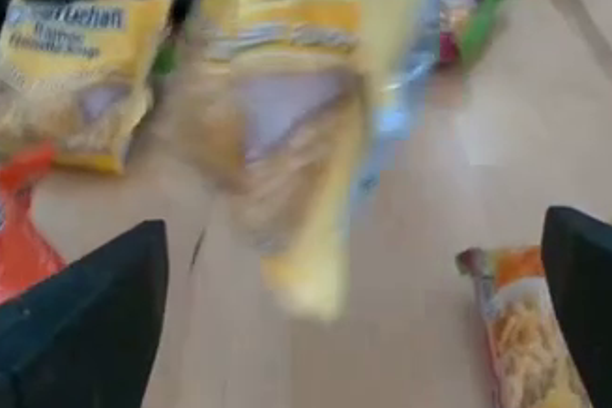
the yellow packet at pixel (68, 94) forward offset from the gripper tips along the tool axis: 27 cm
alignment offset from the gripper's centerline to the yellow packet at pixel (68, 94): 15 cm to the left and 5 cm down
